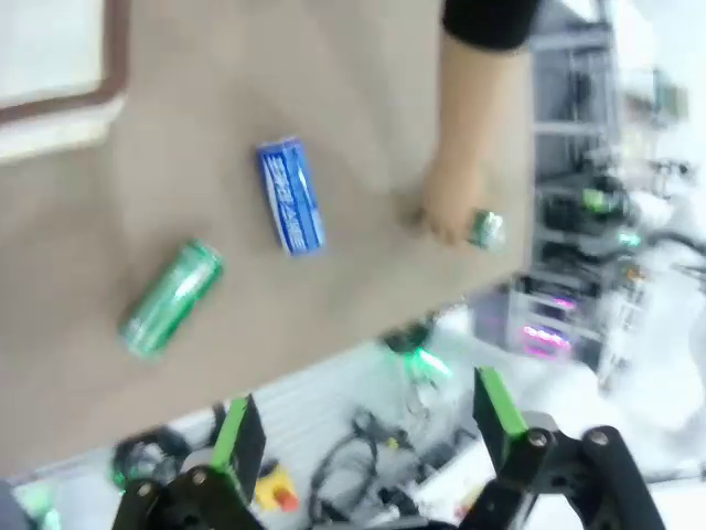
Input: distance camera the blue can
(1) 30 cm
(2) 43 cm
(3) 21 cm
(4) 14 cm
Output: 2
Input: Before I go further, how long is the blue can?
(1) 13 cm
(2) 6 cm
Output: 1
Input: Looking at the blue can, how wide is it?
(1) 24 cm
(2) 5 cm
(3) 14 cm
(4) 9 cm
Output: 2
